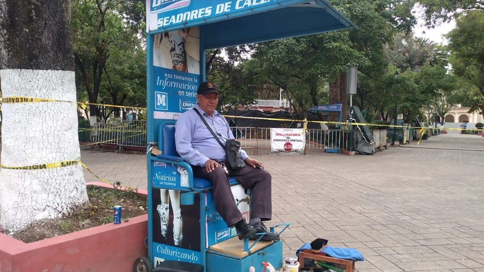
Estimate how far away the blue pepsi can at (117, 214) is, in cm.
312.3
